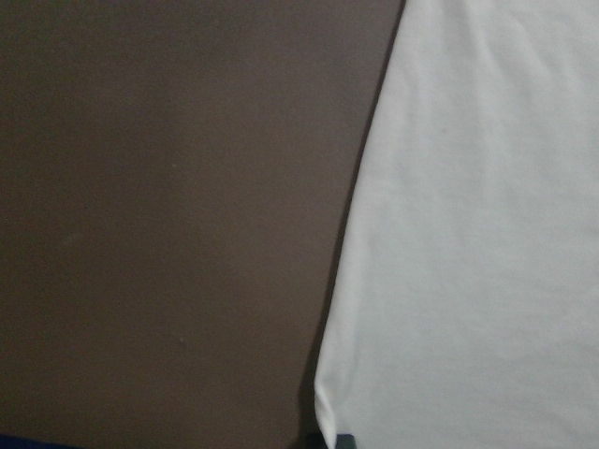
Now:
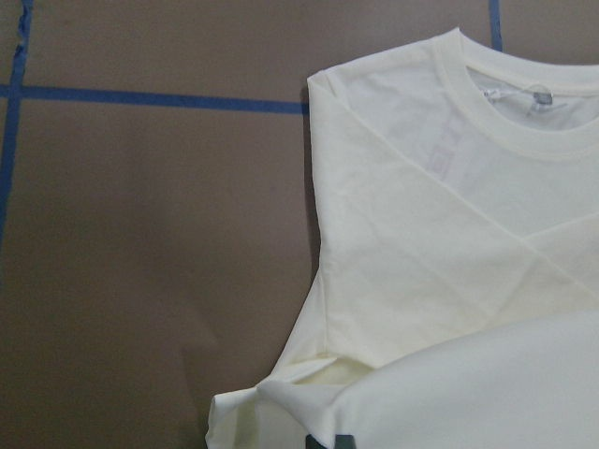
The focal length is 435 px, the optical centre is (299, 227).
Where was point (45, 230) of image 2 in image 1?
out of view
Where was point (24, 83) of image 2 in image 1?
out of view
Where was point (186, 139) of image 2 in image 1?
out of view
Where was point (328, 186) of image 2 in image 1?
out of view
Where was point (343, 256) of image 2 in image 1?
out of view
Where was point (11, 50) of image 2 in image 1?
out of view
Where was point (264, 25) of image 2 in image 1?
out of view
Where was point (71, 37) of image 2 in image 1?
out of view
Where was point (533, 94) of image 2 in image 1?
out of view
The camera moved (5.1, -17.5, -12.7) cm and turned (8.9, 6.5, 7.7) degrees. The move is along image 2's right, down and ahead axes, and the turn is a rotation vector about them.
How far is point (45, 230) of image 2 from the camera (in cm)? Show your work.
Same point in image 1: out of view, so can't triangulate
Depth by eye ≈ 32.3 cm
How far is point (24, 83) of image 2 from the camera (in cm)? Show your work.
Same point in image 1: out of view, so can't triangulate
Depth by eye ≈ 33.6 cm
